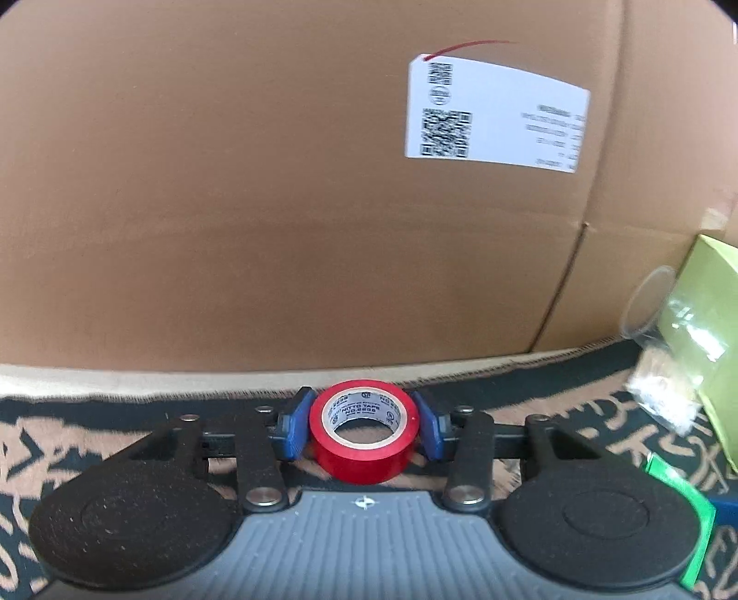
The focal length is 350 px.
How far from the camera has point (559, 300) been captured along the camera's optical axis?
0.573 ft

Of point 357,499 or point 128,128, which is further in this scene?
point 128,128

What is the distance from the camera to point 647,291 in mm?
181

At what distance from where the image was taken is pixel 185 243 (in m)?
0.122

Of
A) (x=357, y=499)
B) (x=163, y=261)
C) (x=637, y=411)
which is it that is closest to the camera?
(x=357, y=499)

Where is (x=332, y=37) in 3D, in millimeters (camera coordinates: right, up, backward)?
(-11, 89, -84)

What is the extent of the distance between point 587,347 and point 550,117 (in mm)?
163

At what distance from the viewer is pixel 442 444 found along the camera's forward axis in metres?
0.097

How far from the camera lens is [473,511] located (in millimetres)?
54

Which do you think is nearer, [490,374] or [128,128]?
[128,128]

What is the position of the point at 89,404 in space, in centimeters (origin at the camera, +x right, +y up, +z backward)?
(-15.4, -5.0, -14.1)

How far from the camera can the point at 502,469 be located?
0.132m

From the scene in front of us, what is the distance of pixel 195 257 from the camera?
127 millimetres

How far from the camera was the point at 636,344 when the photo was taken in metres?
0.203

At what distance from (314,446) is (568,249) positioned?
0.151 m

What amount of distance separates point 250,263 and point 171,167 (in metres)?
0.051

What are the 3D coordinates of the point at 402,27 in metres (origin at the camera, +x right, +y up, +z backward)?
(0.012, 0.094, -0.083)

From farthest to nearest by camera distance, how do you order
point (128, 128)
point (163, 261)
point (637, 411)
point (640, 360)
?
point (640, 360), point (637, 411), point (163, 261), point (128, 128)

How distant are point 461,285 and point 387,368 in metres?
0.062

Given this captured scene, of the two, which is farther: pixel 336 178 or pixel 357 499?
pixel 336 178

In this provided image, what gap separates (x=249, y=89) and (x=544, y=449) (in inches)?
5.39

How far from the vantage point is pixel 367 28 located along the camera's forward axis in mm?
83

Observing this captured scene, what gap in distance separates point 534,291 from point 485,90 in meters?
0.107
